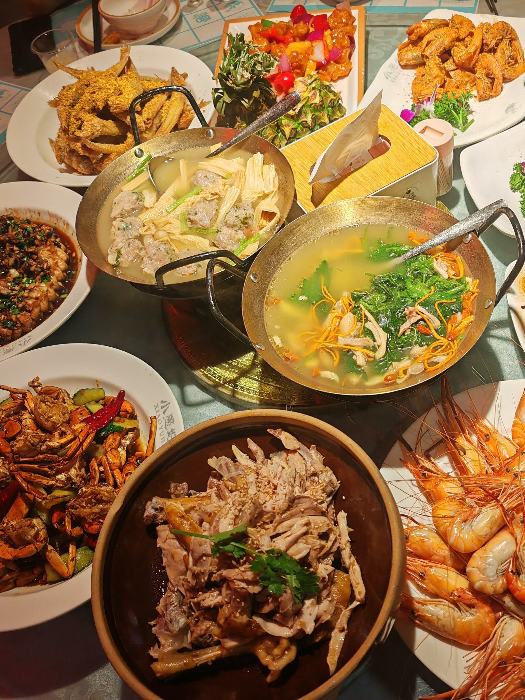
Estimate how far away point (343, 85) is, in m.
1.082
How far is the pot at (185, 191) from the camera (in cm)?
89.8
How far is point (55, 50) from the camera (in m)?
1.172
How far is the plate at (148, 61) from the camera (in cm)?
108.5
